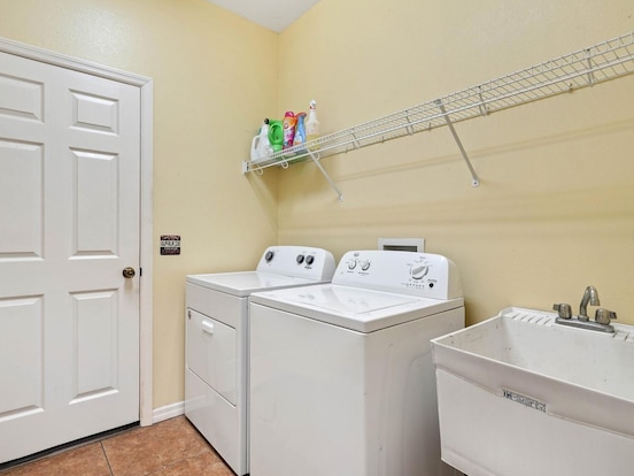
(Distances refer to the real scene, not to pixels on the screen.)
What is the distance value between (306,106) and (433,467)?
6.82 feet

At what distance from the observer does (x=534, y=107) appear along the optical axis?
1305 millimetres

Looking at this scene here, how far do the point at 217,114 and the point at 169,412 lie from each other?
190 centimetres

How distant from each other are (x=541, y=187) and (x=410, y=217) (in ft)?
1.84

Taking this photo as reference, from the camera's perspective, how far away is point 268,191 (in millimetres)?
2507

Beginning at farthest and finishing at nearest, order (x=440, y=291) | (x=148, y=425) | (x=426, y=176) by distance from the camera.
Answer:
(x=148, y=425) > (x=426, y=176) > (x=440, y=291)

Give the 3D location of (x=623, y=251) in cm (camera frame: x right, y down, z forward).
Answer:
(99, 4, 113)

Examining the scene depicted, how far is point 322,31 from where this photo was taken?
2.18 m

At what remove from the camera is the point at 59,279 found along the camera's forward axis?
5.58 ft

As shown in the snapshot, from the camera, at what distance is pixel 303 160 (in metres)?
2.28

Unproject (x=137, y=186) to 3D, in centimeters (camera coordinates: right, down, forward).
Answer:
(-103, -29, 192)

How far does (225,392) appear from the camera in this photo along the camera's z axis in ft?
5.30

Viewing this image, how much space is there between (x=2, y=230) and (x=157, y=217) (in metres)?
0.69

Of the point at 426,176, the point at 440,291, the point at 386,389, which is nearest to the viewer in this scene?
the point at 386,389

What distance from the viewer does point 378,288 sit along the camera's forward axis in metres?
1.57

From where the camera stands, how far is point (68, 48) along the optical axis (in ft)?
5.65

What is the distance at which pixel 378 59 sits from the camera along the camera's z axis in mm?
1845

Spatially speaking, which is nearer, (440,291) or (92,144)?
(440,291)

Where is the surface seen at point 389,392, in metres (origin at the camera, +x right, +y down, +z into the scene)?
(0.23, 0.48, 1.07)

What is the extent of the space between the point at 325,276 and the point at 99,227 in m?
1.25

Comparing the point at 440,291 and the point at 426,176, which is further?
the point at 426,176

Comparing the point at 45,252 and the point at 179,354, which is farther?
the point at 179,354

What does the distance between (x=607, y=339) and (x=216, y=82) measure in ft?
7.73
